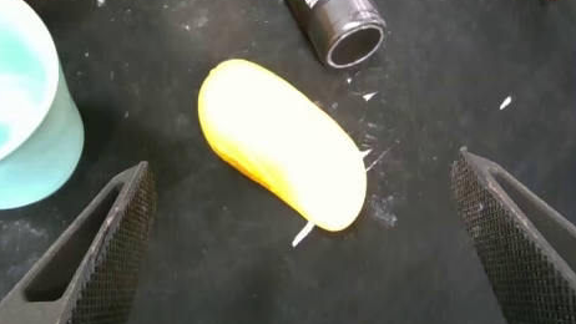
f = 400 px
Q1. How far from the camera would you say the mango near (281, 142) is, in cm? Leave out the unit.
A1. 22.3

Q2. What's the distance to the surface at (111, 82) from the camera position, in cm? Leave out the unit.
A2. 24.8

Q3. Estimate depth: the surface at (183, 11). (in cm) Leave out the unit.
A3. 27.7

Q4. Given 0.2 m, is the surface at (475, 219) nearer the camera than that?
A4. Yes.

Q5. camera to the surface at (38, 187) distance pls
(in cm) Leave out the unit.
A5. 18.9

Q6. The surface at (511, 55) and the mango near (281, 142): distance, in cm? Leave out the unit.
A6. 25.7

